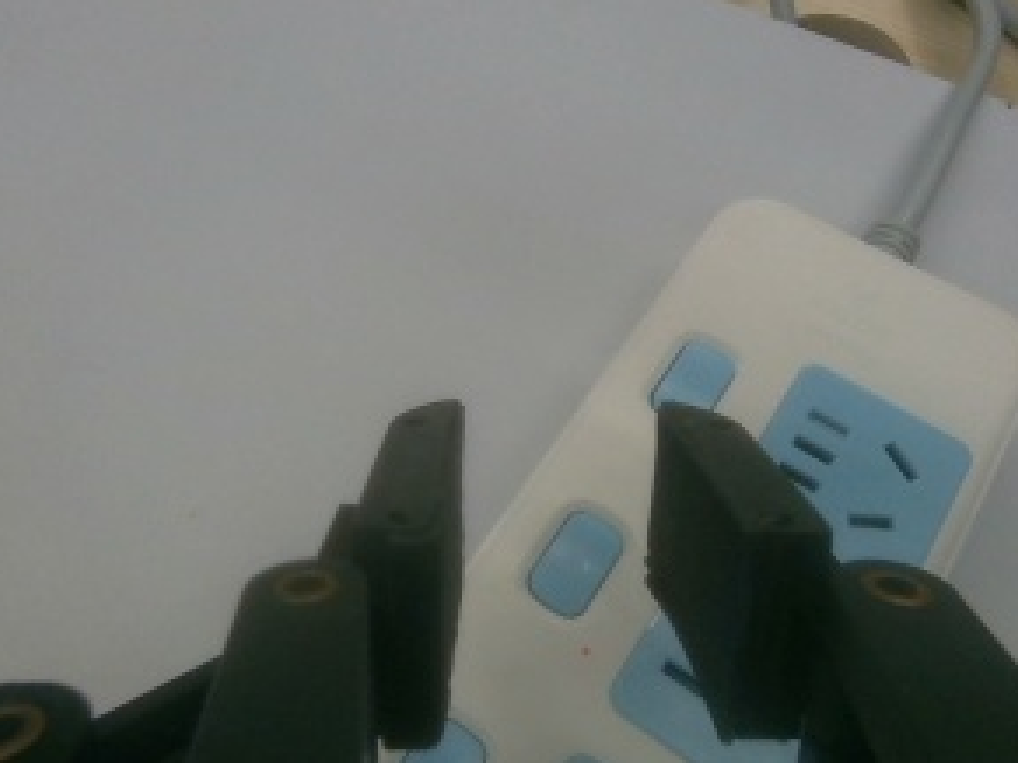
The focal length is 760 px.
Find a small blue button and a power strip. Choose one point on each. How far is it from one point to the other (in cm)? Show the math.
Small blue button: at (582, 551), depth ≈ 13.3 cm
Power strip: at (799, 334), depth ≈ 14.9 cm
Gap in the image plane ≈ 6.0 cm
Depth gap = 14.9 − 13.3 = 1.6 cm
Straight-line distance = √(gap in the image plane² + depth gap²) = √(6.0² + 1.6²) = 6.2 cm
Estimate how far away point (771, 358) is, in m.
0.147
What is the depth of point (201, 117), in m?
0.213
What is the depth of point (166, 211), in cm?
20.0
